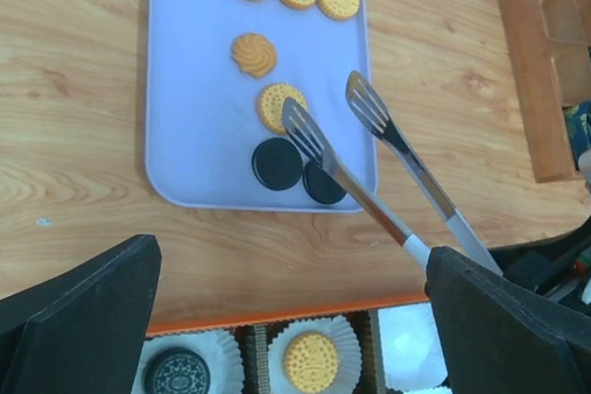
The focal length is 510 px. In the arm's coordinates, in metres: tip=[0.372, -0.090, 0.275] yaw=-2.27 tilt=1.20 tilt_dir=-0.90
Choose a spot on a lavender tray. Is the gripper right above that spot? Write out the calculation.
Lavender tray: at (204, 129)
Where the gripper would land: (129, 295)
Offset right in the image ≈ 0.045 m
Offset up in the image ≈ 0.139 m
Image right, in the arm's axes = (cos(yaw), sin(yaw)) = (cos(-2.27), sin(-2.27)) = (-0.644, -0.765)
Image up, in the arm's axes = (-sin(yaw), cos(yaw)) = (0.765, -0.644)
Move = offset right × image right + offset up × image up = 0.045 × (-0.644, -0.765) + 0.139 × (0.765, -0.644) = (0.077, -0.124) m
New position = tip + move = (0.372, -0.090) + (0.077, -0.124) = (0.449, -0.214) m
Distance to move = √(0.077² + (-0.124)²) = 0.146 m
Lined up (within 0.02 m)? 0.146 ≥ 0.02, so no
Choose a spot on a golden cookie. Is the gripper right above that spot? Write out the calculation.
Golden cookie: at (311, 363)
Where the gripper would land: (129, 295)
Offset right in the image ≈ 0.150 m
Offset up in the image ≈ -0.048 m
Image right, in the arm's axes = (cos(yaw), sin(yaw)) = (cos(-2.27), sin(-2.27)) = (-0.644, -0.765)
Image up, in the arm's axes = (-sin(yaw), cos(yaw)) = (0.765, -0.644)
Move = offset right × image right + offset up × image up = 0.150 × (-0.644, -0.765) + (-0.048) × (0.765, -0.644) = (-0.133, -0.084) m
New position = tip + move = (0.372, -0.090) + (-0.133, -0.084) = (0.239, -0.174) m
Distance to move = √((-0.133)² + (-0.084)²) = 0.157 m
Lined up (within 0.02 m)? 0.157 ≥ 0.02, so no
